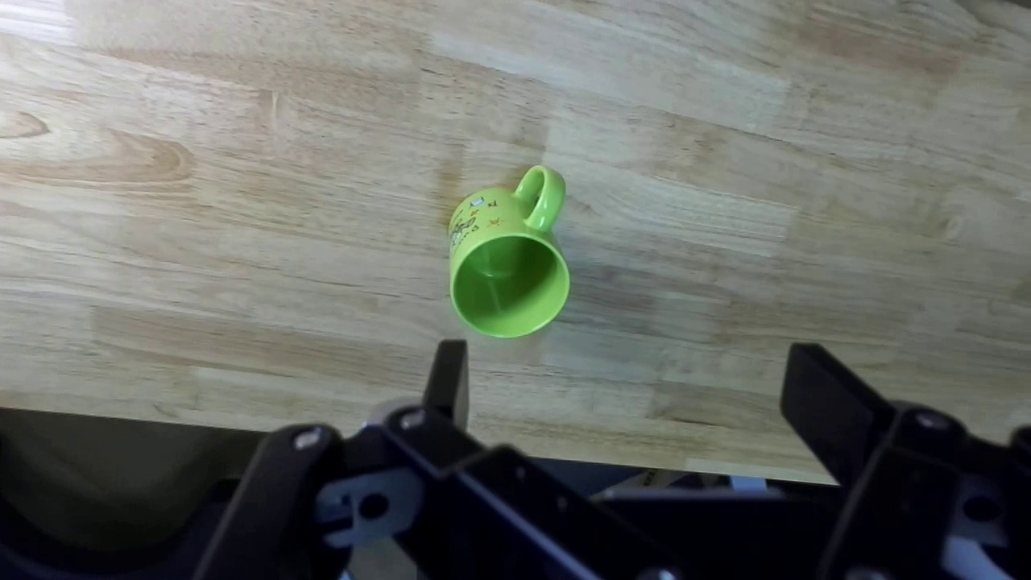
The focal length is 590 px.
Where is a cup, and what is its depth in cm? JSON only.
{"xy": [510, 282], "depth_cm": 50.4}
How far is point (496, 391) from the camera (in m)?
0.589
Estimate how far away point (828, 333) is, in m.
0.606
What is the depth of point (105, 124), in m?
0.422
